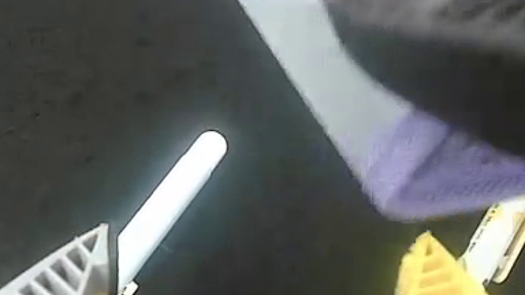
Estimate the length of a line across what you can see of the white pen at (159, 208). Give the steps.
Actual span ≈ 1.4 cm
Opposite edges: (147, 199), (177, 220)
Span in the image = √((177 - 147)² + (220 - 199)²) = 37 px
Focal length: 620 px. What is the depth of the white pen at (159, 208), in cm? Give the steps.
Depth = focal length × actual span / span in the image = 620 × 1.4 / 37 = 23.5 cm
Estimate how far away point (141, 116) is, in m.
0.25
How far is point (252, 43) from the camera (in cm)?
27.8
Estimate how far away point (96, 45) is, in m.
0.28
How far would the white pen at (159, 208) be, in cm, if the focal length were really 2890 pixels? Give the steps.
Depth = focal length × actual span / span in the image = 2890 × 1.4 / 37 = 109.4 cm
